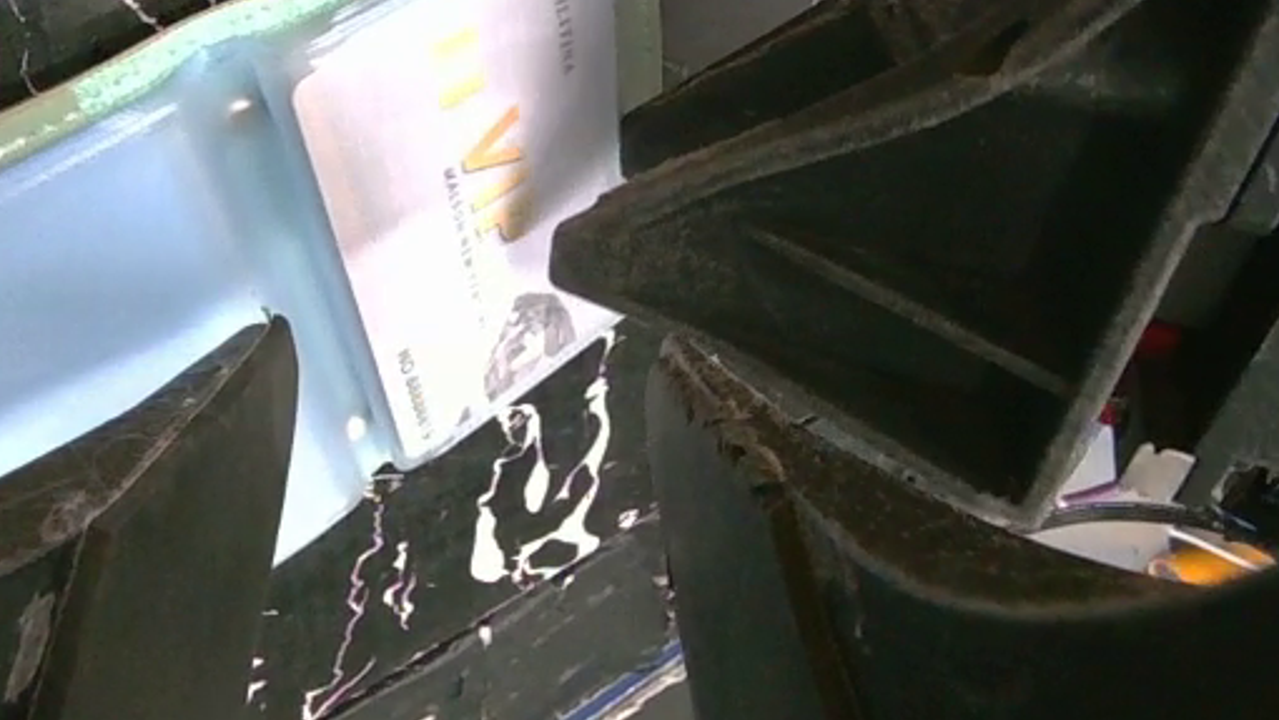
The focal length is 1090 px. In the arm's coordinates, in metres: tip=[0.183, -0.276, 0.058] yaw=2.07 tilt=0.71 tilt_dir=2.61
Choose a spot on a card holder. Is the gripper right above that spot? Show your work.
Card holder: at (317, 164)
Going straight down, the gripper lands at: (334, 233)
Gap right in the picture ≈ -0.002 m
Gap up in the picture ≈ 0.013 m
Picture right, in the arm's axes = (cos(yaw), sin(yaw)) = (cos(2.07), sin(2.07)) = (-0.479, 0.878)
Picture up, in the arm's axes = (-sin(yaw), cos(yaw)) = (-0.878, -0.479)
Move = gap right × picture right + gap up × picture up = -0.002 × (-0.479, 0.878) + 0.013 × (-0.878, -0.479) = (-0.010, -0.008) m
New position = tip + move = (0.183, -0.276) + (-0.010, -0.008) = (0.173, -0.284) m
Distance to move = √((-0.010)² + (-0.008)²) = 0.013 m
Lined up (within 0.02 m)? 0.013 < 0.02, so yes
